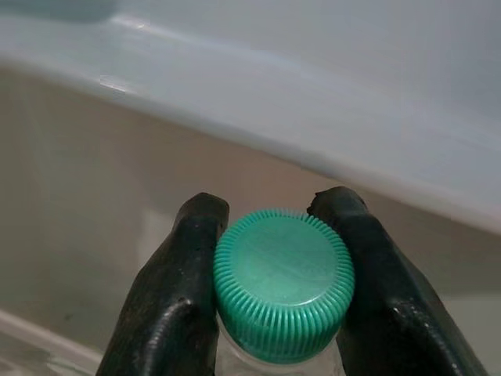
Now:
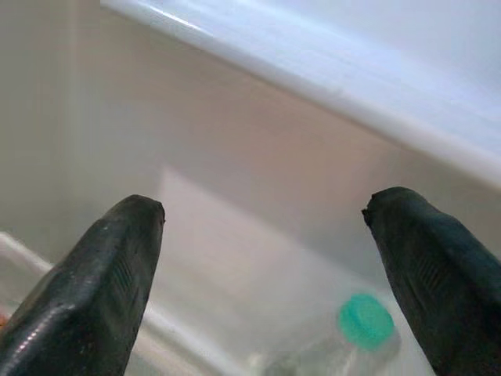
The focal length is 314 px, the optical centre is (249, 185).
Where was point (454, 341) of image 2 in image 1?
on the gripper
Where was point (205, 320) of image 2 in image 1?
hidden
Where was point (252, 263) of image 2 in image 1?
hidden
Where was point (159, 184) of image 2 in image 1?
[142, 248]
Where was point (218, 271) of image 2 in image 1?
hidden
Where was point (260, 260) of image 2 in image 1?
hidden
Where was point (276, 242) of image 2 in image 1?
hidden
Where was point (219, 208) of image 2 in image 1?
hidden
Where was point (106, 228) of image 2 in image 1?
on the gripper
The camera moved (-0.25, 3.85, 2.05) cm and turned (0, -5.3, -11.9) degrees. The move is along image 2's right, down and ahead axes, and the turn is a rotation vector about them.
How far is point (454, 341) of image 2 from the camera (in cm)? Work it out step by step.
Match in image 1: it moves with the camera, so can't triangulate
Depth ≈ 6.3 cm
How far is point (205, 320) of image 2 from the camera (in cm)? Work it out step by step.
Match in image 1: hidden, so can't triangulate
Depth ≈ 30.9 cm
